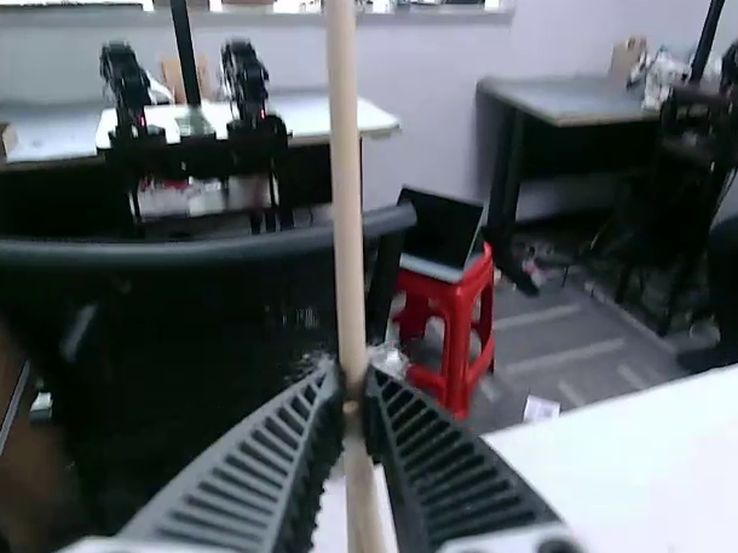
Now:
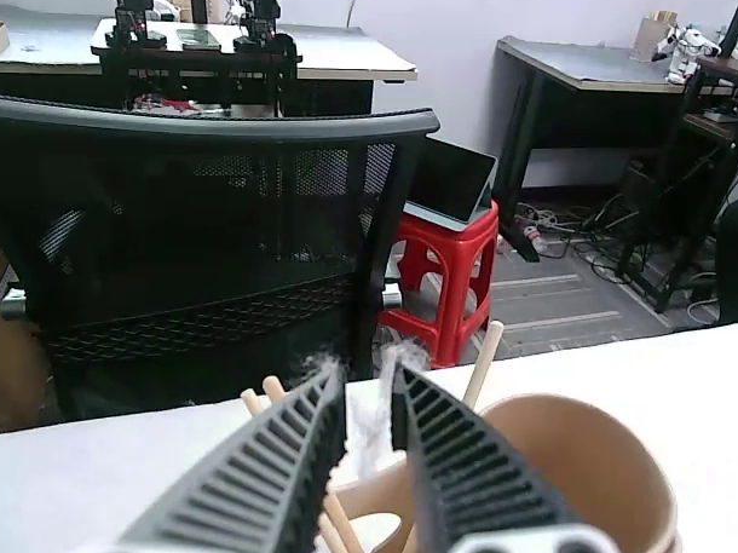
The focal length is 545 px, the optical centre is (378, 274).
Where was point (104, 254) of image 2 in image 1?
[121, 357]
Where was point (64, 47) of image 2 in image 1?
[69, 138]
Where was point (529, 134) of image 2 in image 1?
[516, 170]
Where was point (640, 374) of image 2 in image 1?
[626, 433]
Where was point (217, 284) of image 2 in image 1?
[226, 372]
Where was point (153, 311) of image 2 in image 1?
[168, 402]
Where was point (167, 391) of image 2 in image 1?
hidden
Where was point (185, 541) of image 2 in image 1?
on the gripper
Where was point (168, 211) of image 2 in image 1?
[177, 313]
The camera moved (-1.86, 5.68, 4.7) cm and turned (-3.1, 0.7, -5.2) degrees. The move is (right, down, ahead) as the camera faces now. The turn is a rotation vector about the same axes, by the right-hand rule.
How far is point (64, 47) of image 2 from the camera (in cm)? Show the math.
In image 1: (69, 138)
Lens distortion: small
With the camera's turn undone = (69, 138) rotated by (3.1, -0.7, 5.2) degrees = (70, 77)
Disparity in y = 77 - 47 = 30 px
Pixels from centre = 77 - 274 = -197 px
Depth = (focal length * move down - pixels from centre * move ahead) / disparity = (545 * 5.68 - (-197) * 4.7) / 30 = (3095.6 - (-925.9)) / 30 = 4021.5 / 30 = 134.1 cm
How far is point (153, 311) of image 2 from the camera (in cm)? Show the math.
In image 1: (168, 402)
Lens distortion: small
With the camera's turn undone = (168, 402) rotated by (3.1, -0.7, 5.2) degrees = (153, 352)
Disparity in y = 352 - 311 = 41 px
Pixels from centre = 352 - 274 = 78 px
Depth = (focal length * move down - pixels from centre * move ahead) / disparity = (545 * 5.68 - 78 * 4.7) / 41 = (3095.6 - 366.6) / 41 = 2729 / 41 = 66.6 cm
